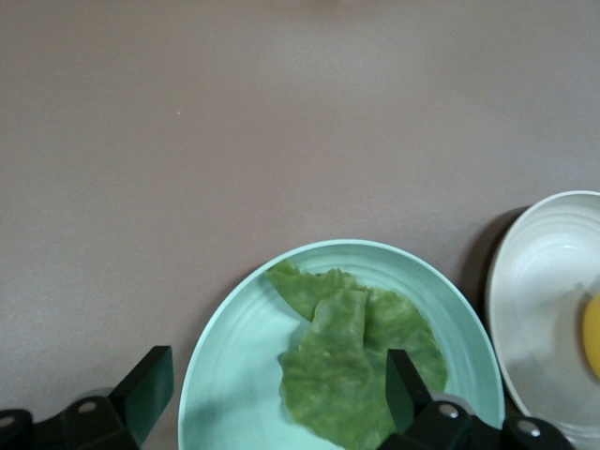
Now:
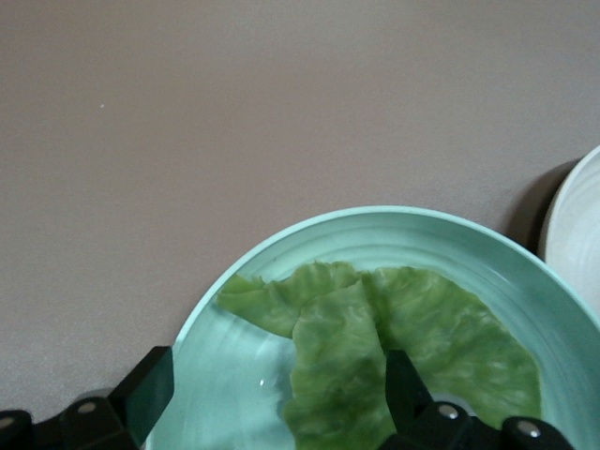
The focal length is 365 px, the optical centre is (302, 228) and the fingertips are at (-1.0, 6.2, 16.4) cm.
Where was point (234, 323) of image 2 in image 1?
[266, 295]
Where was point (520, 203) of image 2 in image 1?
[482, 234]
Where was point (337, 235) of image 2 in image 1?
[352, 255]
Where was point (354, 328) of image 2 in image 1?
[356, 319]
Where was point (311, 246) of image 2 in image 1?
[332, 256]
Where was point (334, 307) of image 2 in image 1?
[348, 301]
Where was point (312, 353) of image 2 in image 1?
[325, 325]
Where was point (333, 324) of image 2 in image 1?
[344, 312]
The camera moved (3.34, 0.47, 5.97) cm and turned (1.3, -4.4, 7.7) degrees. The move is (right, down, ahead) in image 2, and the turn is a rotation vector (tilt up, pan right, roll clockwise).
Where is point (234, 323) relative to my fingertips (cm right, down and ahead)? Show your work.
Same point in image 1: (266, 295)
Lens distortion: small
With the camera's turn undone = (266, 295) rotated by (-1.3, 4.4, -7.7) degrees = (304, 306)
Disparity in x = 304 - 234 = 70 px
Pixels from centre = 304 - 302 = 2 px
Depth = (focal length * move right - pixels from centre * move ahead) / disparity = (365 * 3.34 - 2 * 5.97) / 70 = (1219.1 - 11.94) / 70 = 1207.16 / 70 = 17.2 cm
Right of the camera = (x - centre x) * depth / focal length = (234 - 302) * 17.2 / 365 = -3.2 cm
Down from the camera = (y - centre y) * depth / focal length = (323 - 228) * 17.2 / 365 = 4.5 cm
From the fingertips = (right, down, depth) - fingertips = (-3.2, 4.5, 17.2) - (-1.0, 6.2, 16.4) = (-2.2, -1.7, 0.8) cm
Between the fingers? maybe
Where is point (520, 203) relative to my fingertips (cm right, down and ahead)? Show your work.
Same point in image 1: (482, 234)
Lens distortion: small, but the parallax is too slight for a reliable depth
Estimated depth ≈ 21.2 cm
Right of the camera = (x - centre x) * depth / focal length = (520 - 302) * 21.2 / 365 = 12.7 cm
Down from the camera = (y - centre y) * depth / focal length = (203 - 228) * 21.2 / 365 = -1.5 cm
From the fingertips = (right, down, depth) - fingertips = (12.7, -1.5, 21.2) - (-1.0, 6.2, 16.4) = (13.7, -7.7, 4.8) cm
Between the fingers? no
